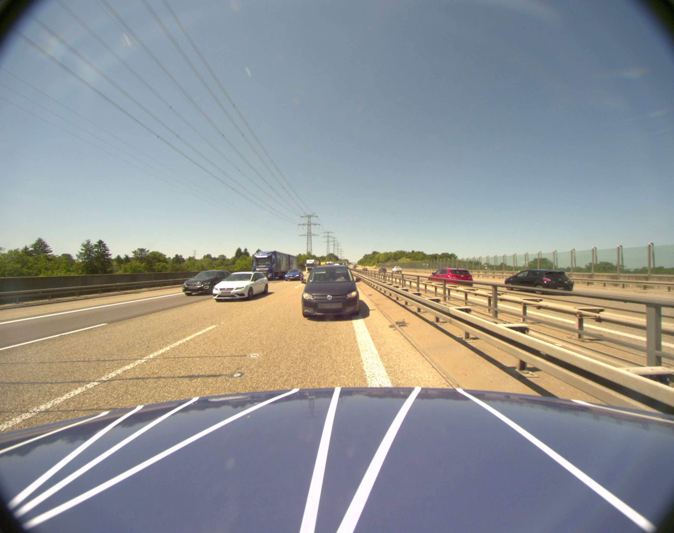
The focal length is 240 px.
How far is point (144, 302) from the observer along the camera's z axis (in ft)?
43.7

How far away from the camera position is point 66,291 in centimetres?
1347

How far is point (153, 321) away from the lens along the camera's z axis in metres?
8.10

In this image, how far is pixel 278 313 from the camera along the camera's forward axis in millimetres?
8916

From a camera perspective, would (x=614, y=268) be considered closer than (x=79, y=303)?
No

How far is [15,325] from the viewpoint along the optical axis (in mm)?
8186

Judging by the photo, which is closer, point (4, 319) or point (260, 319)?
point (260, 319)

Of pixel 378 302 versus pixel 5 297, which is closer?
pixel 378 302

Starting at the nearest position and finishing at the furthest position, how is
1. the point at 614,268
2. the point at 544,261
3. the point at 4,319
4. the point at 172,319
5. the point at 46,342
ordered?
the point at 46,342 < the point at 172,319 < the point at 4,319 < the point at 614,268 < the point at 544,261

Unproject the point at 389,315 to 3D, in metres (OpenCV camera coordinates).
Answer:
(1.64, 1.49, 7.60)

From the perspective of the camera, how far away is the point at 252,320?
7.70 meters

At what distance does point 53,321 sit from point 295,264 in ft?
119

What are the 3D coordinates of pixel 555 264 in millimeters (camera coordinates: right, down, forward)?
(24093, -509, 26325)

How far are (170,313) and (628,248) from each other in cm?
3302

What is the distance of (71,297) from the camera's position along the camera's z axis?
1466 centimetres

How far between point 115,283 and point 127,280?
99 cm

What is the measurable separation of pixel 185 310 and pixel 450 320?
1045cm

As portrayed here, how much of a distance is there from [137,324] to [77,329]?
4.72 ft

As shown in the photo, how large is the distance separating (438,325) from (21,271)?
122982 millimetres

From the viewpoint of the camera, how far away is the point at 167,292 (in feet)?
62.6

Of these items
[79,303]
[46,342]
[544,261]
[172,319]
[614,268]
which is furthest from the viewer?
[544,261]

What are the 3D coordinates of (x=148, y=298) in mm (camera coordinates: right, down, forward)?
(-11690, 1828, 14536)

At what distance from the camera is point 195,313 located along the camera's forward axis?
9.18 metres
